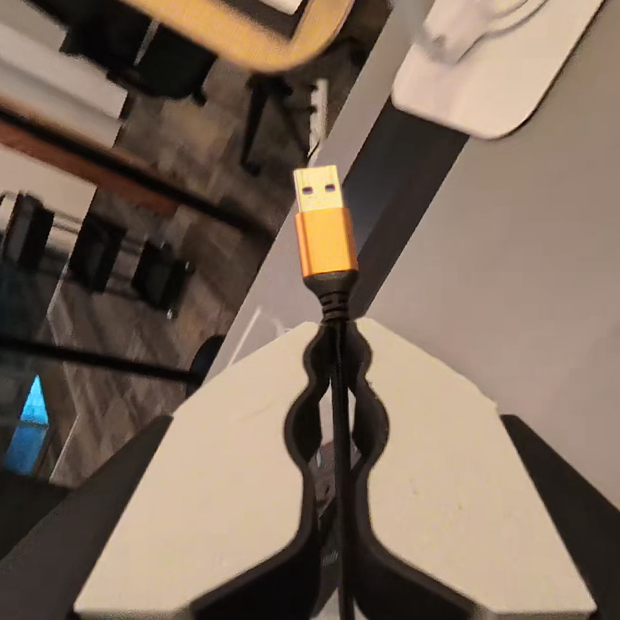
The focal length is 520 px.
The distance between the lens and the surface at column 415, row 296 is 0.430 m.
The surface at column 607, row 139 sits 0.345 m from the camera.
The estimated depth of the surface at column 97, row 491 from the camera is 0.078 m.
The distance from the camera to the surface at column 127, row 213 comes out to 3.360 m.
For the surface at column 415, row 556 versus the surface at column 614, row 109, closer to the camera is the surface at column 415, row 556.
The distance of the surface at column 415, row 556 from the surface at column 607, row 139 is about 0.361 m.
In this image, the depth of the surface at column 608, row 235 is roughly 0.325 m.
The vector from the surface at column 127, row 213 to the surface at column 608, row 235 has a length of 3.336 m.
